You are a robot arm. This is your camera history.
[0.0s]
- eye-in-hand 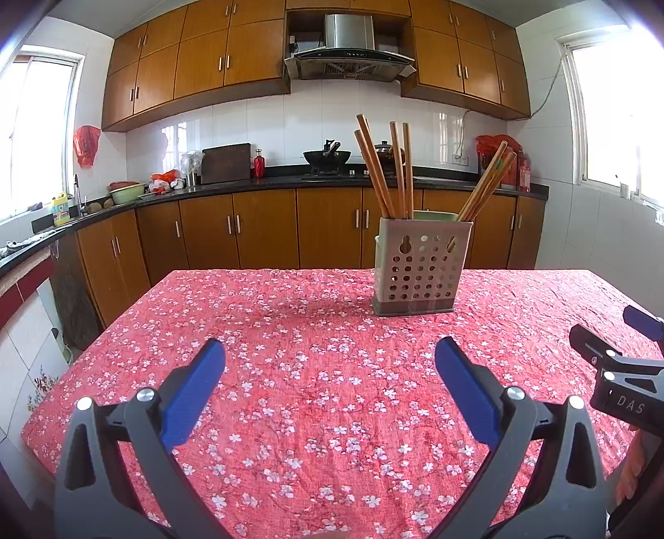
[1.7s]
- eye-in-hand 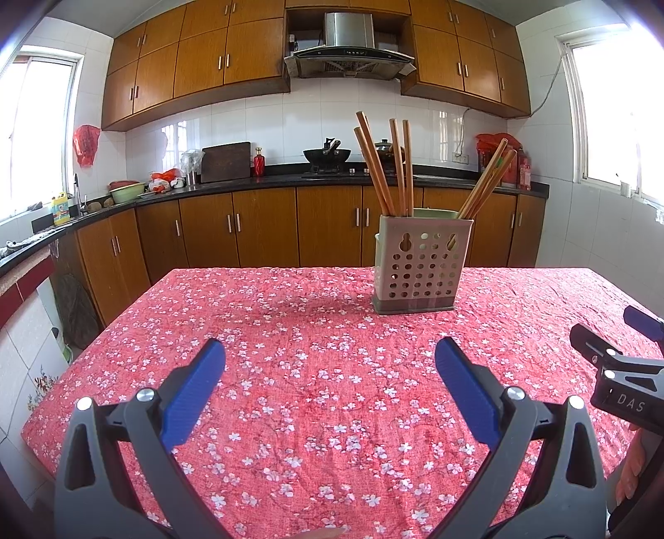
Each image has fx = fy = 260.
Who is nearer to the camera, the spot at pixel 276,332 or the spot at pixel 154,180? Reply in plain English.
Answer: The spot at pixel 276,332 is the nearer one.
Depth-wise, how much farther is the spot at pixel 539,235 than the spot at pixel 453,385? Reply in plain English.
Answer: Around 148.0 cm deeper.
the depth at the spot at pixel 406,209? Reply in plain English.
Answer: Looks like 30.0 cm.
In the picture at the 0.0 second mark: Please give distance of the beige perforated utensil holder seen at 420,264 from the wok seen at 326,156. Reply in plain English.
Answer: My estimate is 134.5 cm.
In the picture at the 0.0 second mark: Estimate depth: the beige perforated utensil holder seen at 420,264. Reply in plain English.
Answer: 33.5 cm or so.
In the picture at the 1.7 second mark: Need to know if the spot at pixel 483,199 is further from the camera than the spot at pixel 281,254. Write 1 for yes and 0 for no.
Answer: 0
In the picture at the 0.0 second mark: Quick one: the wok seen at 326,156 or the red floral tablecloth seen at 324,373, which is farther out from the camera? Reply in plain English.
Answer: The more distant is the wok.
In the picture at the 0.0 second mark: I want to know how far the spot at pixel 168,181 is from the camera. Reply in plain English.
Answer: Around 171.7 cm.
